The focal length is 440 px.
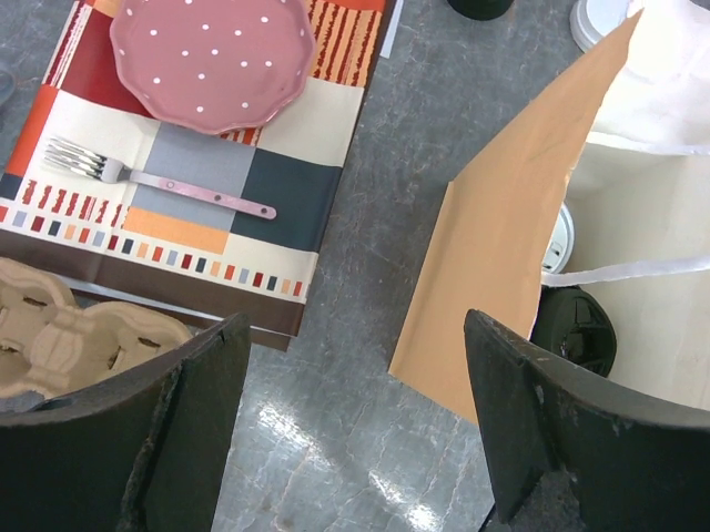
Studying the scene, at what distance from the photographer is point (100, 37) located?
0.430 metres

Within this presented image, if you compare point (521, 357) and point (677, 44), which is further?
point (677, 44)

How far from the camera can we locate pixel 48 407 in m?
0.073

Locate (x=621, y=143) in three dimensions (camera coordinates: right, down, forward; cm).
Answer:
(17.8, -8.5, 29.5)

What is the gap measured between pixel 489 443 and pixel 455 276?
194 millimetres

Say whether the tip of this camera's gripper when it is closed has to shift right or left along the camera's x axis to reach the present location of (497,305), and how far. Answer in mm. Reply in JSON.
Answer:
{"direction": "right", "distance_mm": 69}

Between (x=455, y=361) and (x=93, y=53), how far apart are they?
452 millimetres

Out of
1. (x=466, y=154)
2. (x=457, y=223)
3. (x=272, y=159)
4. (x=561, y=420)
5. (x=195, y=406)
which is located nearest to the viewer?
(x=561, y=420)

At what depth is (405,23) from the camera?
48.5 cm

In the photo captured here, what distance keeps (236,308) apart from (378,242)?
0.509 feet

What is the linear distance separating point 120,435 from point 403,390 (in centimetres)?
38.1

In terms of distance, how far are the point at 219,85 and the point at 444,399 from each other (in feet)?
1.227

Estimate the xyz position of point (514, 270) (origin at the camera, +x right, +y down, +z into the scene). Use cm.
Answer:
(7.4, 0.2, 21.0)

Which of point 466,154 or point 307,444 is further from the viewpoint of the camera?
point 466,154

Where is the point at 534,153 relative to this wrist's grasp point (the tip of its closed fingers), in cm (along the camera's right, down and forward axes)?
(9.6, -8.1, 8.7)

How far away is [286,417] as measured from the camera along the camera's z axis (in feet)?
1.354

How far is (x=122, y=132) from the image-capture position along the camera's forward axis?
42.7cm

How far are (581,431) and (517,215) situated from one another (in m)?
0.172

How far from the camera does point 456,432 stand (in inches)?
16.95

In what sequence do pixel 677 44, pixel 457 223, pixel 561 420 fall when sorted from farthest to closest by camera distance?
pixel 457 223, pixel 677 44, pixel 561 420

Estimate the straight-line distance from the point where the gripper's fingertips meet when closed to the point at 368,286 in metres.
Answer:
0.290

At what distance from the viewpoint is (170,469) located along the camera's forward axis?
87mm

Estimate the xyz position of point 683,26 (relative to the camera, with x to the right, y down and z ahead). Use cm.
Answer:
(16.3, -12.2, 21.8)

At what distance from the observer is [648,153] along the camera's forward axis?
0.297 meters

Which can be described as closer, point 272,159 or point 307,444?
point 307,444

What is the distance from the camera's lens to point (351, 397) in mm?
423

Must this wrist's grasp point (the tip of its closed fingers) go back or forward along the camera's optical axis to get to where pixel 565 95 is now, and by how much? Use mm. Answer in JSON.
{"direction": "forward", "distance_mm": 81}
